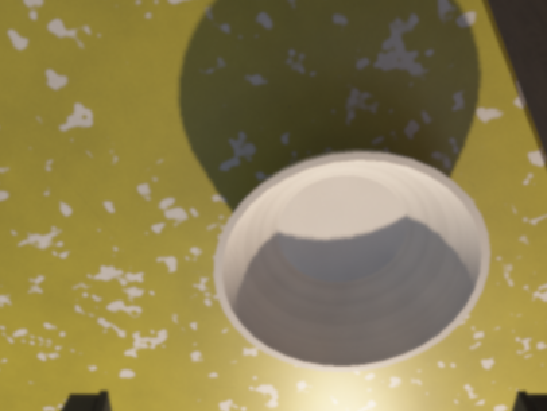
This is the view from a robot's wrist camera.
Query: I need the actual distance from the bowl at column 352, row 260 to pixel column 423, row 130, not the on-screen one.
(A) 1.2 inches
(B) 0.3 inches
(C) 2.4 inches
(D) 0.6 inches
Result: C
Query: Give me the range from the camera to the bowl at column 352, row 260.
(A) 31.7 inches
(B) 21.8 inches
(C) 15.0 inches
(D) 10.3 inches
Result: D
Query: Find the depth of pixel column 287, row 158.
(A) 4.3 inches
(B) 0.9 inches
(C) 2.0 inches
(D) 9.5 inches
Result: D
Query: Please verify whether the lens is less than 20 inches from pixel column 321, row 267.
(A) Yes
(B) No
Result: A
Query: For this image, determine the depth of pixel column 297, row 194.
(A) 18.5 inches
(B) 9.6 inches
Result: B
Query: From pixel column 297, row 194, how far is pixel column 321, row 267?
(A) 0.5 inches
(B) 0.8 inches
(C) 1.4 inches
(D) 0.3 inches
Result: C
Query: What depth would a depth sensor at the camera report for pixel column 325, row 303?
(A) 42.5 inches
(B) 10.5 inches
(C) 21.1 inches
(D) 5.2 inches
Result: B
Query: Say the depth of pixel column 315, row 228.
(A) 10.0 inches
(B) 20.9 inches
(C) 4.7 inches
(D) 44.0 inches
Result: A
